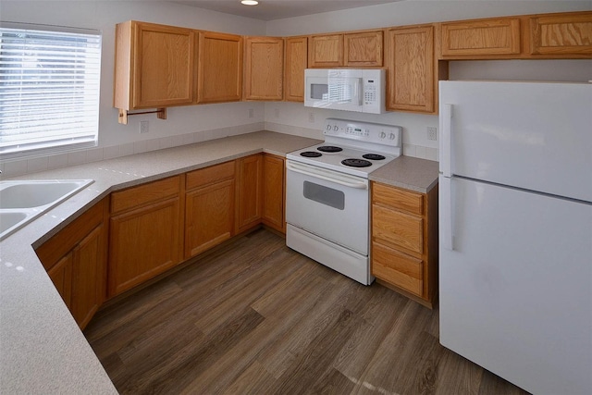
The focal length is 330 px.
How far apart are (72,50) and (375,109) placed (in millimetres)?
2331

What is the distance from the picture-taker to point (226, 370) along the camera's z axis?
1825 millimetres

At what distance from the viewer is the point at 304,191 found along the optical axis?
2932mm

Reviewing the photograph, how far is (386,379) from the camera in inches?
70.3

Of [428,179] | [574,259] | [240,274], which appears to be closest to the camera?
[574,259]

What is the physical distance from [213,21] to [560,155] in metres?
3.17

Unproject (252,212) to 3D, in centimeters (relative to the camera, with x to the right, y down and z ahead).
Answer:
(-44, 15, 336)

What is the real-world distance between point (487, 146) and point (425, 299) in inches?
48.1

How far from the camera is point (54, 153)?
241 cm

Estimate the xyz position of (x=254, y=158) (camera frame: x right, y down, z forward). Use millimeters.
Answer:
(-407, -384, 3236)

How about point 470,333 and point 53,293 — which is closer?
point 53,293

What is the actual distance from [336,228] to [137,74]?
197cm

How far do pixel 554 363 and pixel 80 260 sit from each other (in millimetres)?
2516

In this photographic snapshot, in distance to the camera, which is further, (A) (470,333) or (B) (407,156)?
(B) (407,156)

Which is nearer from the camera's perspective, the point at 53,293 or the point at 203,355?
the point at 53,293

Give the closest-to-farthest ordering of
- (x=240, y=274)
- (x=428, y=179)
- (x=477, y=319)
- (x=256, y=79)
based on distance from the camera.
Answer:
(x=477, y=319)
(x=428, y=179)
(x=240, y=274)
(x=256, y=79)

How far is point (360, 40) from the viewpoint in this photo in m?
2.77

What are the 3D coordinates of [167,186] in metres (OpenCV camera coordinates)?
(-0.97, -0.08, 2.49)

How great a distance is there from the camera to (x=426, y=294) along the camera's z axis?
2324 mm

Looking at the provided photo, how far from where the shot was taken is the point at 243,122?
3.90 meters

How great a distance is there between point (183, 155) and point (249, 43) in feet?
4.51

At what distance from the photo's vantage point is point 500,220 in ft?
5.36

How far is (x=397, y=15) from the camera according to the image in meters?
2.84
